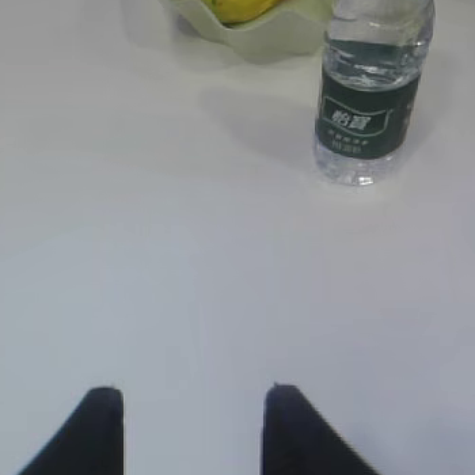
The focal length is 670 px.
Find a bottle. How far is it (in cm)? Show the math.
Location: (379, 30)
Edge pixels: (325, 54), (418, 79)
Apparent span = √((418 − 325)² + (79 − 54)²) = 96 px
Actual span ≈ 5.7 cm
Distance = focal length × actual span ÷ apparent span = 670 × 5.7 ÷ 96 = 39.8 cm
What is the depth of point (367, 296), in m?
0.40
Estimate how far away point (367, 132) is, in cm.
42.1
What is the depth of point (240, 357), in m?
0.38
